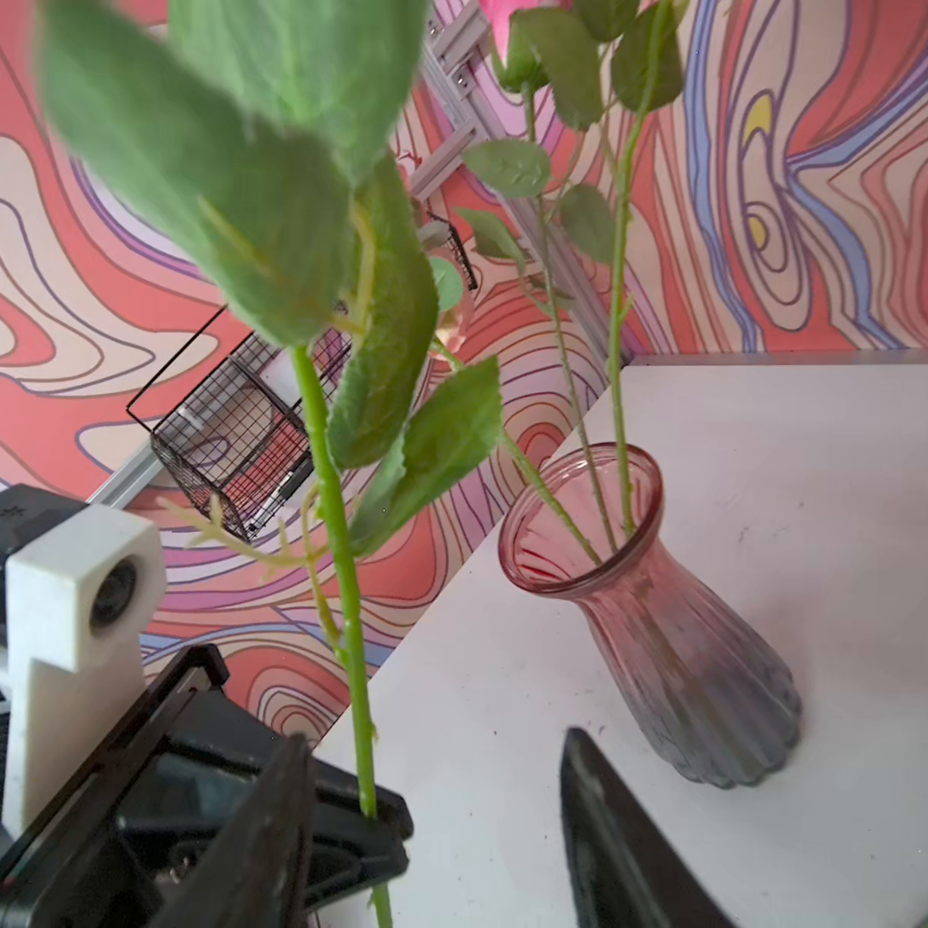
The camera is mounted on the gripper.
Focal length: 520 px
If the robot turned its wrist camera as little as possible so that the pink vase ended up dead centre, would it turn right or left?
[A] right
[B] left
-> [A] right
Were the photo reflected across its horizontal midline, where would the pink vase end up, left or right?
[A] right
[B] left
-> [A] right
